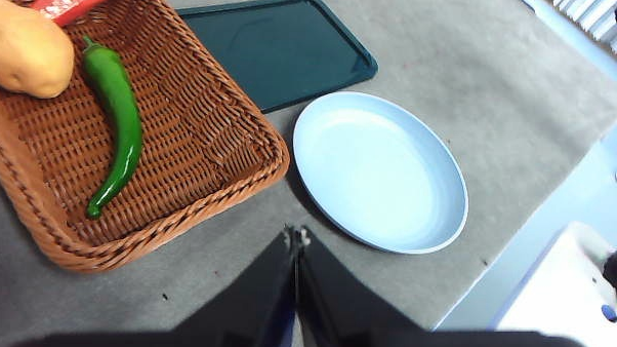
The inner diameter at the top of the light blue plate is 7 inches.
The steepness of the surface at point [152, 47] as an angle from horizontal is 66°.
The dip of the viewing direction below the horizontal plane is 48°.
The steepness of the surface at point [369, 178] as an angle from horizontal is 0°.
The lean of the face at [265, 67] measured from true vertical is 90°.
